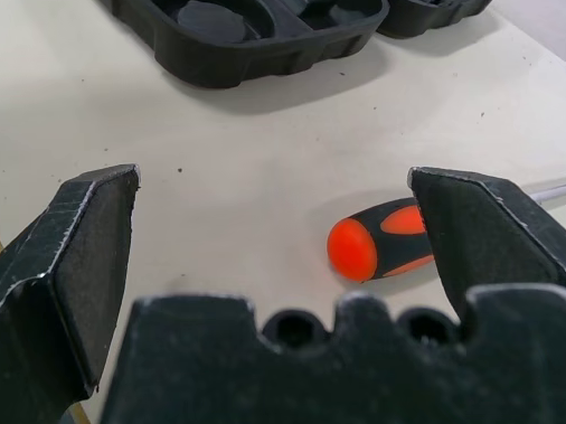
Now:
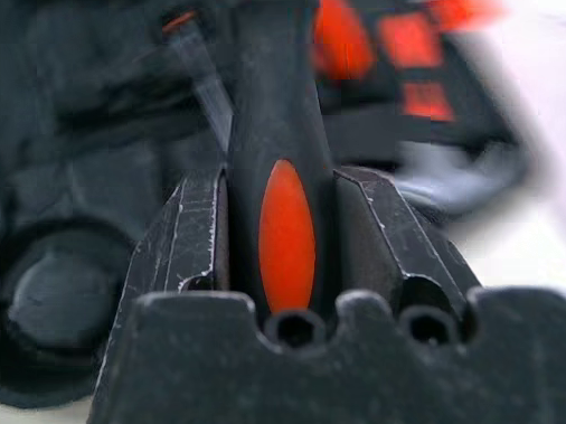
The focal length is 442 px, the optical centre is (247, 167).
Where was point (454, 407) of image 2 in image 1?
on the gripper
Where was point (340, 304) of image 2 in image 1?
on the gripper
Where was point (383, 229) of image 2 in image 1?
on the gripper
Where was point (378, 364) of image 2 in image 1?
on the gripper
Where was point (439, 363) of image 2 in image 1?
on the gripper
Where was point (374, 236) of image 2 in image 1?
on the gripper
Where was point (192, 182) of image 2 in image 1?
on the gripper
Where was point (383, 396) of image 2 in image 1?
on the gripper
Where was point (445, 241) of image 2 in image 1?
on the gripper
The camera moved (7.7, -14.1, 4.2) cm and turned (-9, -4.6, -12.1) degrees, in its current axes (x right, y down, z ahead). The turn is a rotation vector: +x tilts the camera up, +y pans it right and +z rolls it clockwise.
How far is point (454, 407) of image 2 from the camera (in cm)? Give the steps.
In image 1: it moves with the camera, so can't triangulate
Depth ≈ 4.8 cm
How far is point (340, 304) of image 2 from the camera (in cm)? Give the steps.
In image 1: it moves with the camera, so can't triangulate
Depth ≈ 6.2 cm
